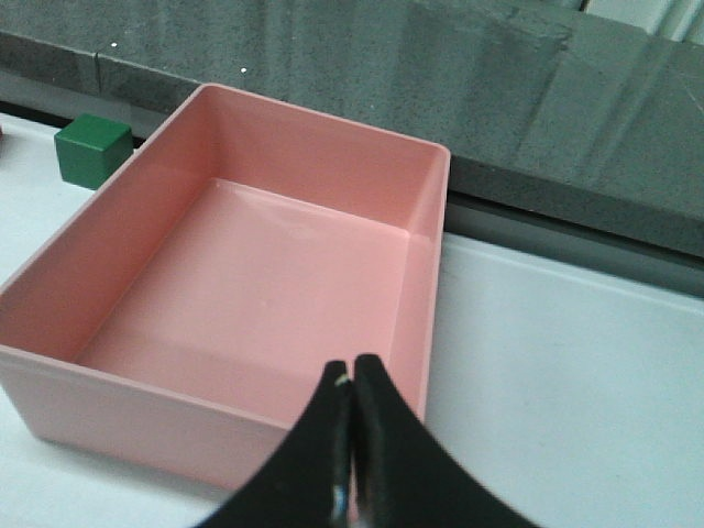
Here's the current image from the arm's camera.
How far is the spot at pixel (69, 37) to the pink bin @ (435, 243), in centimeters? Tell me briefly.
Around 40.6 centimetres.
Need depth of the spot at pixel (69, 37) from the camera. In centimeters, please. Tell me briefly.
It's 52.5 centimetres away.
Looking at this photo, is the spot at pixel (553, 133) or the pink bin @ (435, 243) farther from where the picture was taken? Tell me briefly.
The spot at pixel (553, 133).
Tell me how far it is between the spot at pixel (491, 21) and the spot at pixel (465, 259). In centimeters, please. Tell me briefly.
My estimate is 47.6 centimetres.
